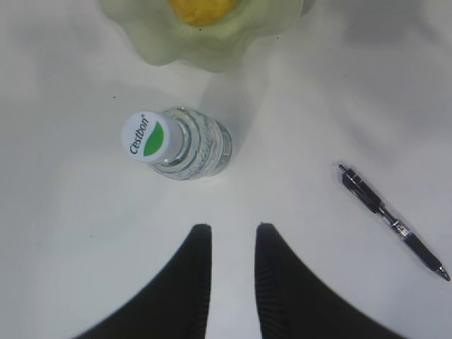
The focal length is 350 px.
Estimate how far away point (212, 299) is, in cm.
37.7
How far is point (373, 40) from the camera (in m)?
0.35
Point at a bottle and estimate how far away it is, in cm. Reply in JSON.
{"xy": [182, 144], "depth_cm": 22.2}
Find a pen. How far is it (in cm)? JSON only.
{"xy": [352, 181], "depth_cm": 34.5}
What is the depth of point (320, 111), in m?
0.36
